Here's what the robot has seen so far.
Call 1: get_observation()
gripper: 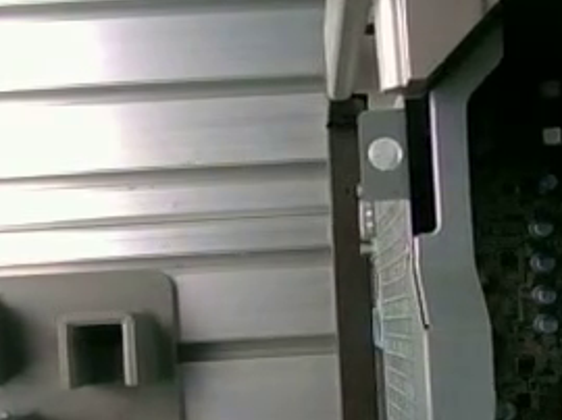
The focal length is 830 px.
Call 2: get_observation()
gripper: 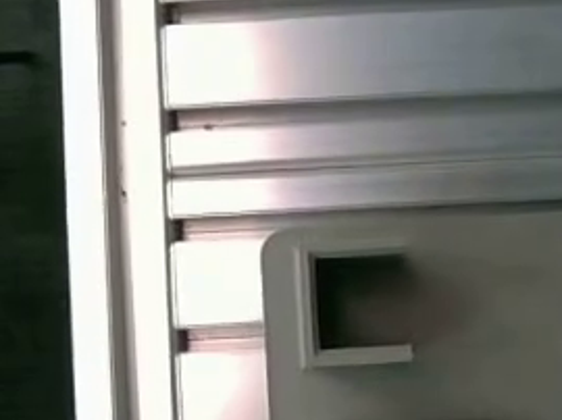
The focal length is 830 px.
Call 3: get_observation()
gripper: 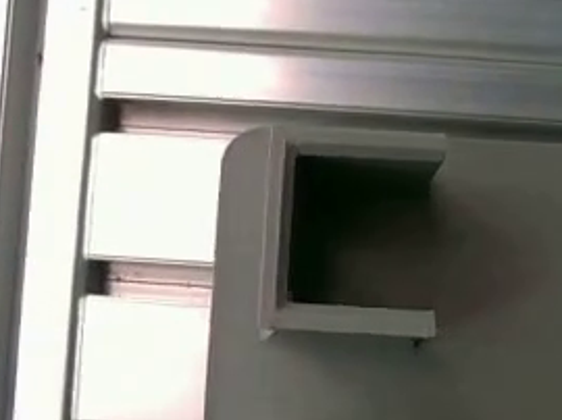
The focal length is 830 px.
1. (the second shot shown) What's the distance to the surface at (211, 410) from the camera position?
Approximately 29.3 cm.
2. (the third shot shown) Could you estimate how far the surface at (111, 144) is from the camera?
The surface at (111, 144) sits about 20.7 cm away.
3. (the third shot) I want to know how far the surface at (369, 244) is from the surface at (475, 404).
My estimate is 4.4 cm.
